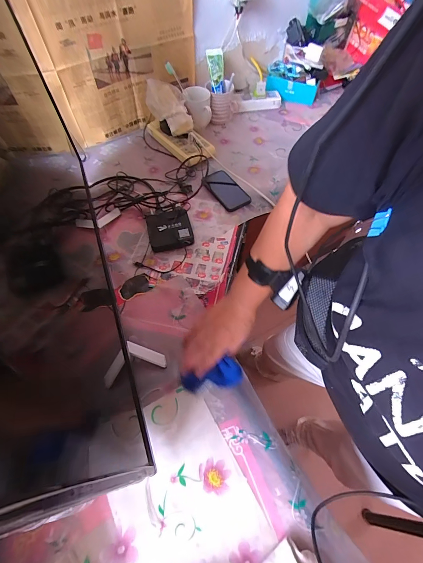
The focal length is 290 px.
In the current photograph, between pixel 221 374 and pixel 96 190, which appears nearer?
pixel 221 374

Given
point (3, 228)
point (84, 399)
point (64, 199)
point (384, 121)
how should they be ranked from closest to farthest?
1. point (384, 121)
2. point (84, 399)
3. point (3, 228)
4. point (64, 199)

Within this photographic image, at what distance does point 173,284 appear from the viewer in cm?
60.9

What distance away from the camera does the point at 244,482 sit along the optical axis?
1.412 ft

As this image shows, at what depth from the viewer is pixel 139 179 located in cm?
75.9

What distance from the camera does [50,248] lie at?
2.112ft

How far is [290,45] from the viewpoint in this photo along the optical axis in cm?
87.8

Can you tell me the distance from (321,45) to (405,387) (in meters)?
1.029

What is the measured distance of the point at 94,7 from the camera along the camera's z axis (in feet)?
1.971

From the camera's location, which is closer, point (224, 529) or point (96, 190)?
point (224, 529)

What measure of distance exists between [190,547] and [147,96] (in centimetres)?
95.1

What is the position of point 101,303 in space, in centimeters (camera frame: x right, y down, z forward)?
(-22.5, 4.6, 58.7)

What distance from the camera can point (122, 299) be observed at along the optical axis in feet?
1.939

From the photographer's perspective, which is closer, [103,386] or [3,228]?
[103,386]

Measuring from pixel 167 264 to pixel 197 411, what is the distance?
12.17 inches

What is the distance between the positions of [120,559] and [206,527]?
12.0cm

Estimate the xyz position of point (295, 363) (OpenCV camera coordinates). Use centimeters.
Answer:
(19.4, 18.9, 66.3)

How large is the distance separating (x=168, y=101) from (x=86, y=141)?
0.833 feet

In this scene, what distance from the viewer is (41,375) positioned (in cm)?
51.8

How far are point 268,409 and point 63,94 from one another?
3.920 ft

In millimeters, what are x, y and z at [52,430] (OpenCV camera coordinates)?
(-257, 242, 465)

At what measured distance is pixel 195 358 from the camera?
1.665 ft

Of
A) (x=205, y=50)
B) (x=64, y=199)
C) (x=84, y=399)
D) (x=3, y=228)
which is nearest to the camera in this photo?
(x=84, y=399)
